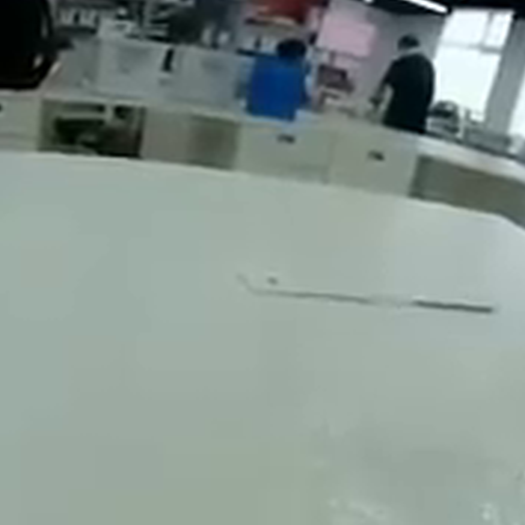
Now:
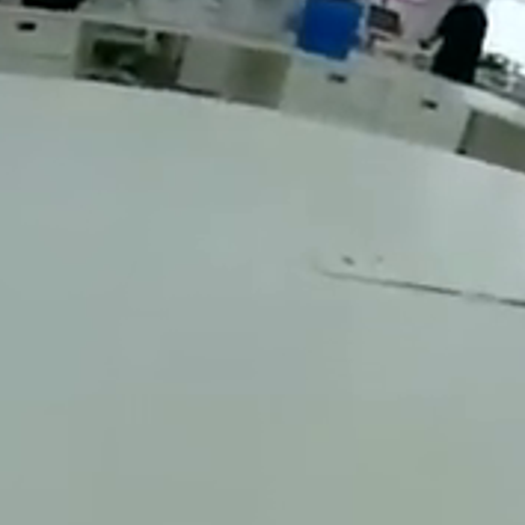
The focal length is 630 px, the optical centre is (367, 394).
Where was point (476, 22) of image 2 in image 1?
[422, 71]
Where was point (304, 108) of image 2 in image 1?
[255, 168]
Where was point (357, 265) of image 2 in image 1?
[286, 284]
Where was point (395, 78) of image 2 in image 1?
[342, 133]
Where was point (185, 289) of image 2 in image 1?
[141, 305]
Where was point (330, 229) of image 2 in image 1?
[265, 259]
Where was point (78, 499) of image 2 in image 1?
[58, 435]
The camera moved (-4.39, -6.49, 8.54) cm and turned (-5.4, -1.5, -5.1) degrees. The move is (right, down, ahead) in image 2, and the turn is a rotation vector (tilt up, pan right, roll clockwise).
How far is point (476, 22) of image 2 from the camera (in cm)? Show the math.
In image 1: (422, 71)
Lens distortion: too large to triangulate
Estimated depth ≈ 388.8 cm
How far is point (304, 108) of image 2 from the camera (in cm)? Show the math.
In image 1: (255, 168)
Lens distortion: too large to triangulate
Estimated depth ≈ 225.4 cm
